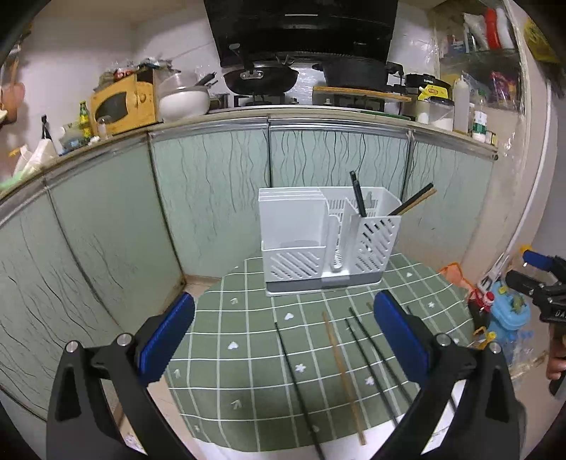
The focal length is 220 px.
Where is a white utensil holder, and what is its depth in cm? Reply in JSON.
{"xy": [317, 243], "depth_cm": 36.0}
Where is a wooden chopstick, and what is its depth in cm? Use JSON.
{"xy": [346, 385], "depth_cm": 24.7}
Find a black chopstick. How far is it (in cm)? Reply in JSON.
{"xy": [299, 396], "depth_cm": 23.8}
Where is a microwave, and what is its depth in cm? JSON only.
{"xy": [128, 101], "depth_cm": 68.1}
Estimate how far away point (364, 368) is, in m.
0.267
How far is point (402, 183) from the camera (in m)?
0.639
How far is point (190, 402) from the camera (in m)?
0.229
